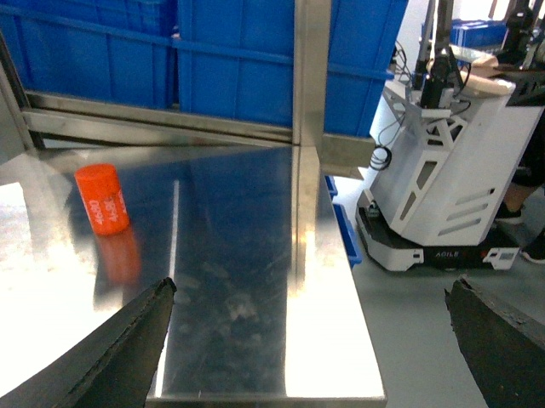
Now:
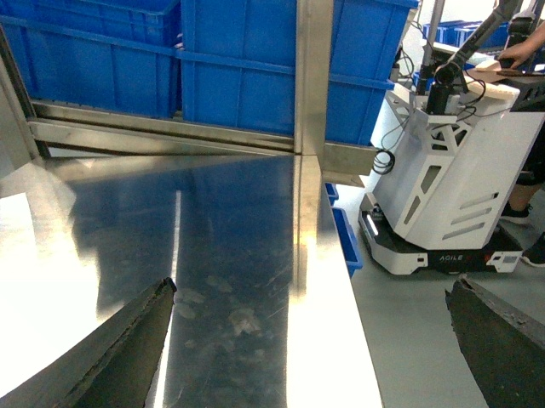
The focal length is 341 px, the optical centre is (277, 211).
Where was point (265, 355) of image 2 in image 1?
[261, 340]
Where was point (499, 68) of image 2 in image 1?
[496, 63]
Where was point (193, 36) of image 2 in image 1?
[190, 25]
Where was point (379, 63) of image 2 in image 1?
[378, 53]
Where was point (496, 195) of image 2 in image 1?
[492, 190]
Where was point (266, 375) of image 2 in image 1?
[264, 358]
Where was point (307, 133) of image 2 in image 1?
[306, 124]
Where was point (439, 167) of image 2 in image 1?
[435, 163]
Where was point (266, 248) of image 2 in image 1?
[263, 236]
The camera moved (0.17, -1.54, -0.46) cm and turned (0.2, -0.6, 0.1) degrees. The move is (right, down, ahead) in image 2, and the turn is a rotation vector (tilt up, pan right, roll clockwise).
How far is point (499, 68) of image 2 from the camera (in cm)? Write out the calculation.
Same point in image 1: (496, 63)
Lens distortion: small
Without the rotation = (496, 63) rotated by (-0.2, 0.6, -0.1) degrees = (500, 63)
Disparity in y = 63 - 68 = -5 px, too small to triangulate
Depth ≈ 137.3 cm
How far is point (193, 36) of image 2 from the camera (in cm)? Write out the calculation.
Same point in image 1: (190, 25)
Lens distortion: small
Without the rotation = (190, 25) rotated by (-0.2, 0.6, -0.1) degrees = (194, 27)
Disparity in y = 27 - 36 = -9 px, too small to triangulate
Depth ≈ 70.7 cm
